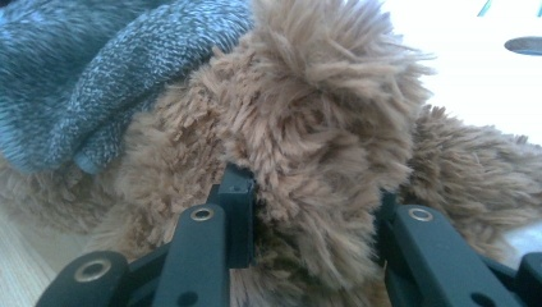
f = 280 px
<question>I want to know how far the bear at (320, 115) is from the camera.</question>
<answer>Roughly 8.4 cm.</answer>
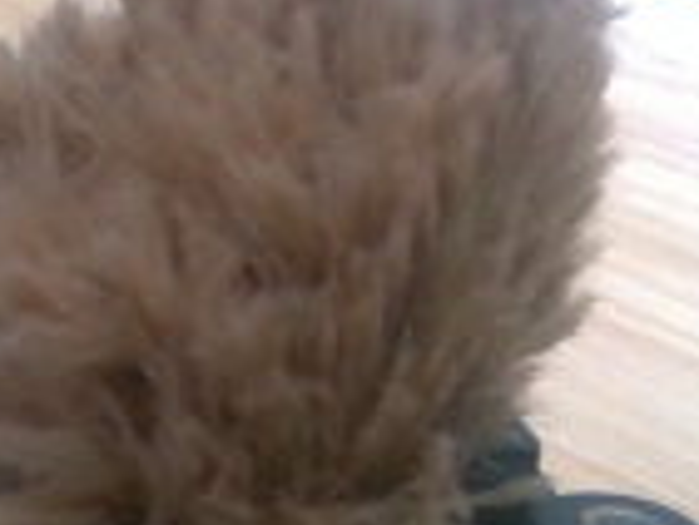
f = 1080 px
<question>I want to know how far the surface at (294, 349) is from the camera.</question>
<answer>Roughly 7.3 cm.</answer>
